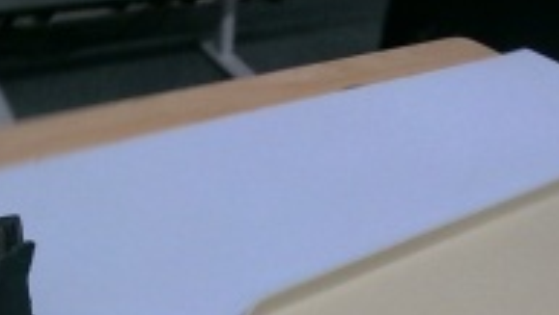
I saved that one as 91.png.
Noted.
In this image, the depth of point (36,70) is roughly 200 centimetres.
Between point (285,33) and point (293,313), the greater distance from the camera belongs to point (285,33).
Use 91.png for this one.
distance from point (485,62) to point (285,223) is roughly 42 centimetres
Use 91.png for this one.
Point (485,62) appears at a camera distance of 76 centimetres.
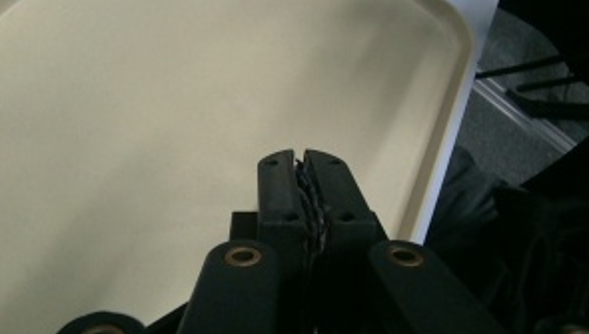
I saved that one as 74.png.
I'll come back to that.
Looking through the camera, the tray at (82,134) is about 21 centimetres away.
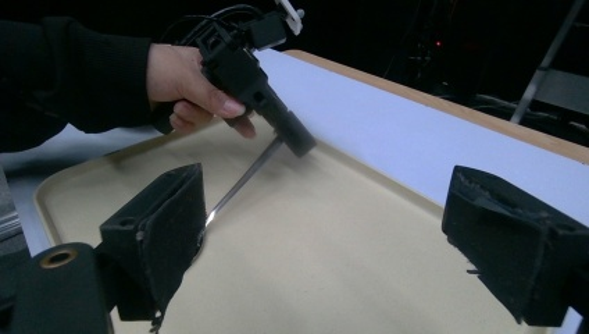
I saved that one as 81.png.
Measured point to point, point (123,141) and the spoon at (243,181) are 17 centimetres apart.
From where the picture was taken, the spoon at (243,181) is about 30 centimetres away.
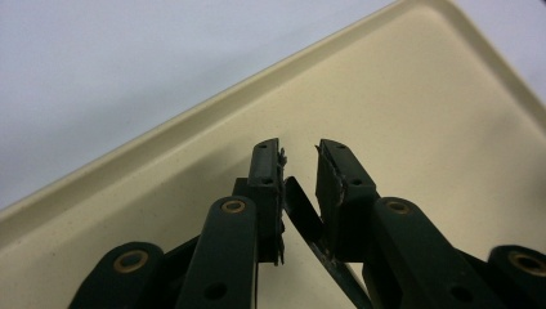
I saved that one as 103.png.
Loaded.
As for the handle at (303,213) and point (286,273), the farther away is point (286,273).
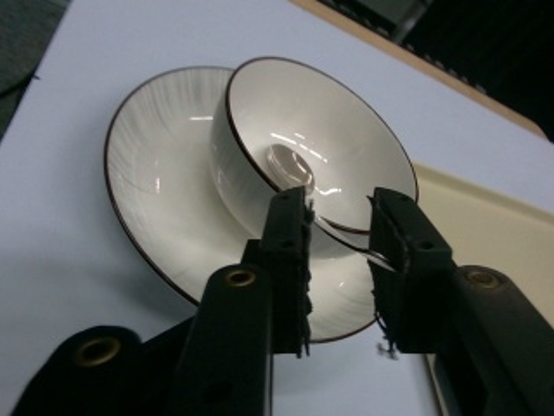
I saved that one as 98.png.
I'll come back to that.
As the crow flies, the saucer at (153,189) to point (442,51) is 266 centimetres.
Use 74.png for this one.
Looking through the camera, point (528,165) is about 135 centimetres away.
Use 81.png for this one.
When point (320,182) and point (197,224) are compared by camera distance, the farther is point (320,182).
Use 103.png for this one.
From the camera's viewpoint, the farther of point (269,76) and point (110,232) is point (269,76).
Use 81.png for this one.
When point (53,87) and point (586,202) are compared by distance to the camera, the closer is point (53,87).
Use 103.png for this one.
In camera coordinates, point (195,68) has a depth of 14 centimetres.
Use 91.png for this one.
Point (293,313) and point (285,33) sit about 214 centimetres from each other.
